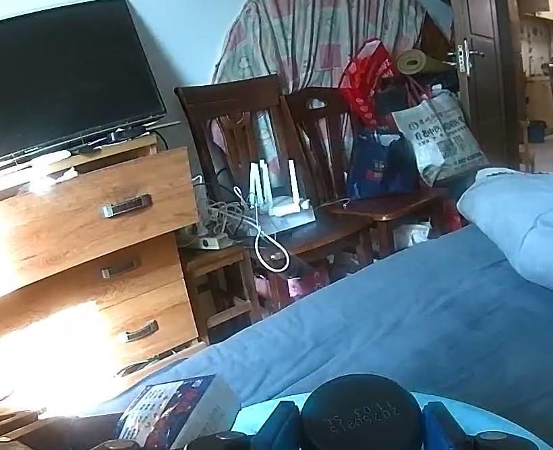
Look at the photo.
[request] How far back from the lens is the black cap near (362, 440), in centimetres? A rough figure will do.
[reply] 11 centimetres.
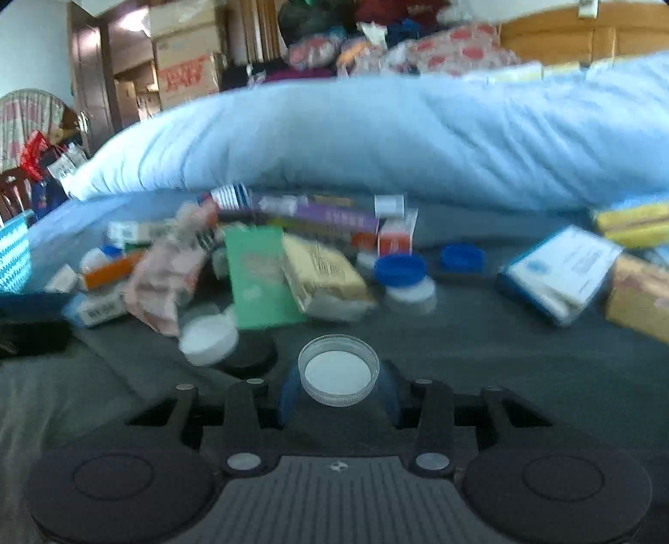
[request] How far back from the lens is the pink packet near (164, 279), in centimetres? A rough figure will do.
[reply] 22 centimetres.
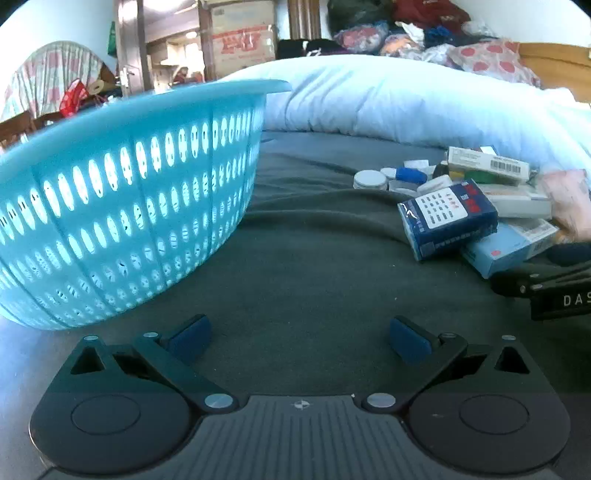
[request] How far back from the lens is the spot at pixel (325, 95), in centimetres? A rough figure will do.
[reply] 57 centimetres.
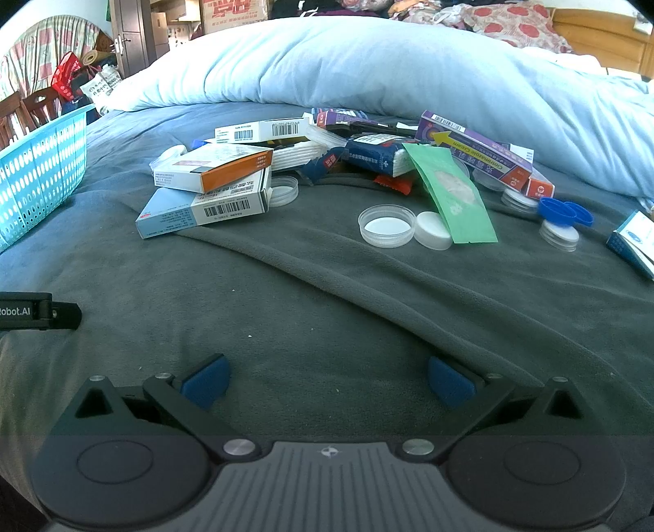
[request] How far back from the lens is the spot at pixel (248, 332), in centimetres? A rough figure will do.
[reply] 15 centimetres.
